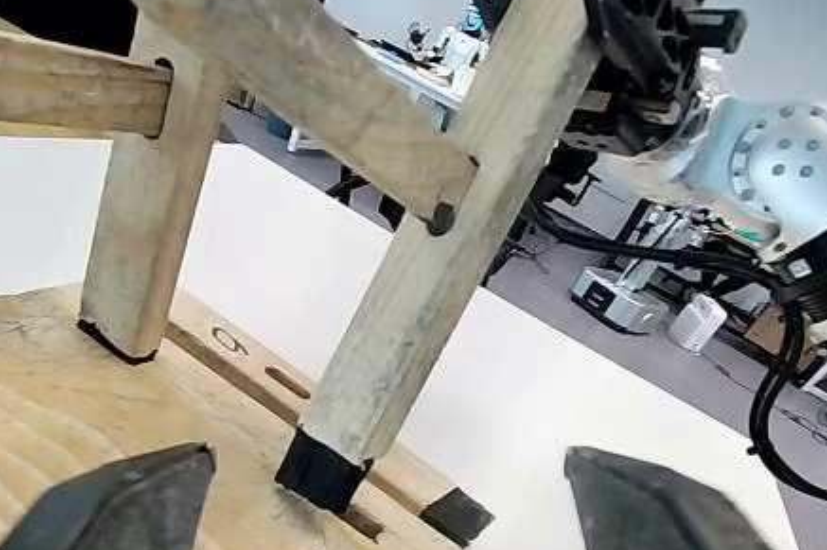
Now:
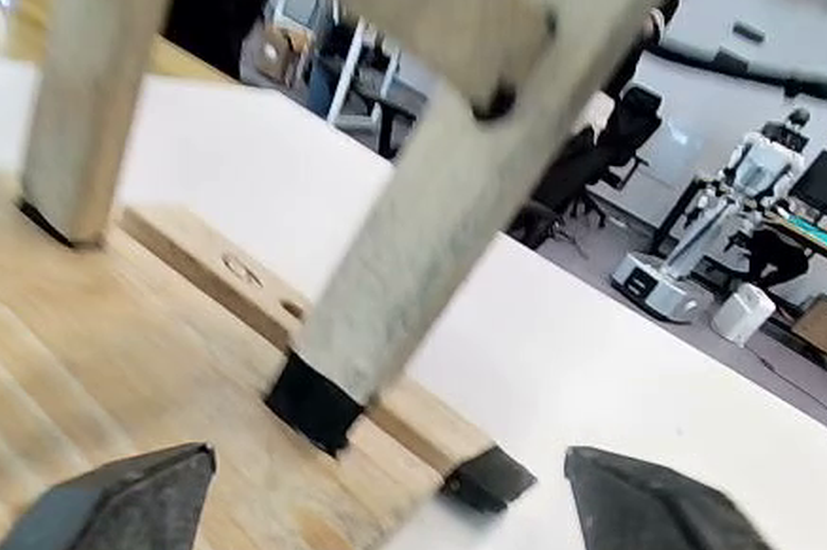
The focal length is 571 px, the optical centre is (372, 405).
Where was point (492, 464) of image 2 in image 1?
[454, 505]
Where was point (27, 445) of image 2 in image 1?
hidden
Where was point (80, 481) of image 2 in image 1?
on the gripper
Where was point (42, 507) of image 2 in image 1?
on the gripper
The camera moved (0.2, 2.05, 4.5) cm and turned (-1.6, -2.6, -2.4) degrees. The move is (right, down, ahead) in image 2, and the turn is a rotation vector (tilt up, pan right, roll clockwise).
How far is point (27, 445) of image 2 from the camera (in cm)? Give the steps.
In image 1: hidden, so can't triangulate
Estimated depth: about 14.6 cm
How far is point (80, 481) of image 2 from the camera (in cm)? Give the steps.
In image 1: it moves with the camera, so can't triangulate
Estimated depth: about 7.2 cm
